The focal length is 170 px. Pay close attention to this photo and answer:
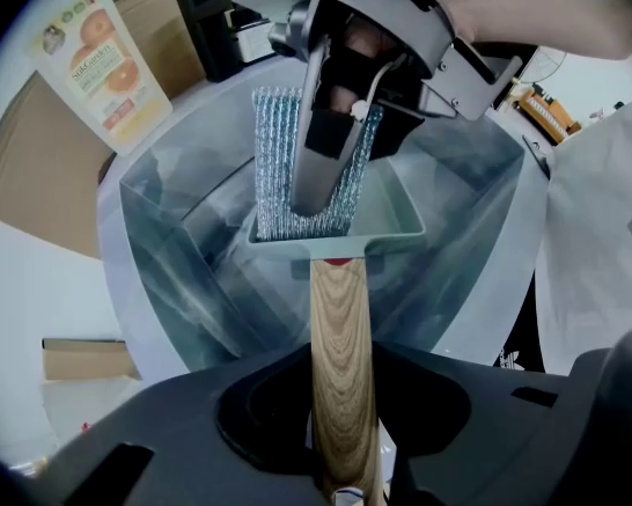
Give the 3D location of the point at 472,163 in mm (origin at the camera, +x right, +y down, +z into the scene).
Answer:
(244, -146, 197)

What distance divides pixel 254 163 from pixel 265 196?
0.215 meters

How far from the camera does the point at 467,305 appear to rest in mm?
87

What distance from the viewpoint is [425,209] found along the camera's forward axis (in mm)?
222

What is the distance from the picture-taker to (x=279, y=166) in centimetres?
11.3

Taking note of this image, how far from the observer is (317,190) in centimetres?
10.6

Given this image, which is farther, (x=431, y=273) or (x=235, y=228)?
(x=235, y=228)

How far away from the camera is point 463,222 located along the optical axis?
0.676ft

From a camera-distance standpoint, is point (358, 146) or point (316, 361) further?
point (358, 146)

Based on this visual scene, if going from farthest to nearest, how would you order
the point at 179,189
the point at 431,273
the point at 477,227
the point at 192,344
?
the point at 179,189 > the point at 431,273 > the point at 477,227 > the point at 192,344

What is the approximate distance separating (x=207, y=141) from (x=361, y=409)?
32.6cm

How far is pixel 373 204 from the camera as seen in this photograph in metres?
0.226

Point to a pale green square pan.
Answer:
[392,226]

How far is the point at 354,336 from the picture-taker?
8.7 centimetres

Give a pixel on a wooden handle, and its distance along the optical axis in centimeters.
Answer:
[340, 357], 8.2 centimeters

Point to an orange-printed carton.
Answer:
[88,67]

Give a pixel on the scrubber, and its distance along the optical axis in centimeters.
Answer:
[269, 159], 11.0 centimeters

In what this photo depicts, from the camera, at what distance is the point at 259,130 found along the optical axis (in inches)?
3.97

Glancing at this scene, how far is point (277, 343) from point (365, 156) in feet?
0.691

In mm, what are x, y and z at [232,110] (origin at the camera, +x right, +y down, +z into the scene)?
(-121, -197, 197)

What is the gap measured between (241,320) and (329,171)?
0.193 meters
